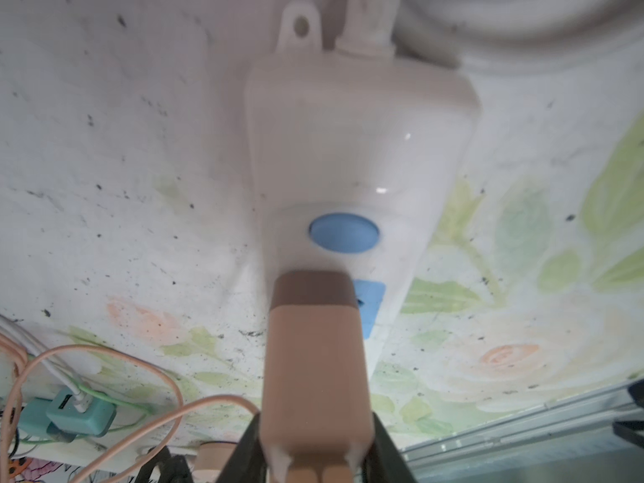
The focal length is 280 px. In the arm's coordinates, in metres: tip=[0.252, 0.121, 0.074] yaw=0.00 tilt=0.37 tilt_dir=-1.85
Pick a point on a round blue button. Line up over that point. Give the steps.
Round blue button: pixel (345, 233)
Going straight down, the gripper lands at: (324, 277)
Gap right in the image ≈ 0.007 m
Gap up in the image ≈ 0.048 m
Image right, in the arm's axes = (cos(yaw), sin(yaw)) = (cos(0.00), sin(0.00)) = (1.000, 0.000)
Image up, in the arm's axes = (-sin(yaw), cos(yaw)) = (0.000, 1.000)
Move = gap right * image right + gap up * image up = 0.007 * (1.000, 0.000) + 0.048 * (0.000, 1.000) = (0.007, 0.048) m
New position = tip + move = (0.252, 0.121) + (0.007, 0.048) = (0.259, 0.169) m
Length of the move = sqrt(0.007^2 + 0.048^2) = 0.049 m
Lined up already (within 0.02 m)? 0.049 >= 0.02, so no
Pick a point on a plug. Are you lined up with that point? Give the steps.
Plug: pixel (91, 423)
Going straight down, the gripper lands at: (324, 277)
Gap right in the image ≈ -0.203 m
Gap up in the image ≈ -0.174 m
Image right, in the arm's axes = (cos(yaw), sin(yaw)) = (cos(0.00), sin(0.00)) = (1.000, 0.000)
Image up, in the arm's axes = (-sin(yaw), cos(yaw)) = (0.000, 1.000)
Move = gap right * image right + gap up * image up = -0.203 * (1.000, 0.000) + (-0.174) * (0.000, 1.000) = (-0.203, -0.174) m
New position = tip + move = (0.252, 0.121) + (-0.203, -0.174) = (0.049, -0.053) m
Length of the move = sqrt((-0.203)^2 + (-0.174)^2) = 0.267 m
Lined up (within 0.02 m)? 0.267 >= 0.02, so no
